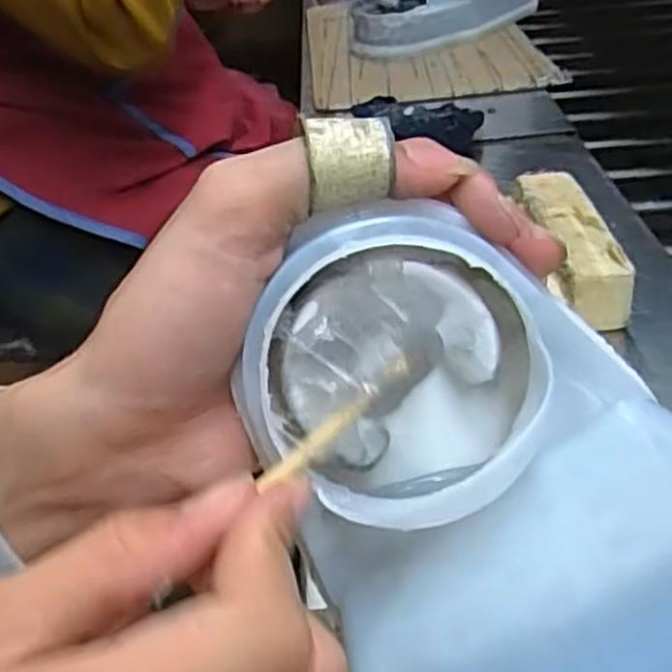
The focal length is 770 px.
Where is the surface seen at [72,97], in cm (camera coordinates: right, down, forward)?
(-19.5, -17.9, 55.4)

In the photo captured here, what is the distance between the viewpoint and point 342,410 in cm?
17.8

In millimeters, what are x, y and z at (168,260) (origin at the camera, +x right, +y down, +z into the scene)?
(-38, -18, 173)

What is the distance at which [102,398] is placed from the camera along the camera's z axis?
7.16 inches

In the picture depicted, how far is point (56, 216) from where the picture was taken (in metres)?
0.55

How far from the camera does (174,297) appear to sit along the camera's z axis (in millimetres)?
173

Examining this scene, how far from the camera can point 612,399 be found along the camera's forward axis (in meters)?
0.19

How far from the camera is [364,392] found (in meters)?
0.18

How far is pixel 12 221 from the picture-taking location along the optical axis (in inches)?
21.94

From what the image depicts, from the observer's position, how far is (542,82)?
2.381 ft

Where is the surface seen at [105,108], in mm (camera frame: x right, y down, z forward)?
(-173, -172, 562)

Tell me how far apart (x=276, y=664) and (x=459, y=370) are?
0.09m

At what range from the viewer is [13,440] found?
0.646ft
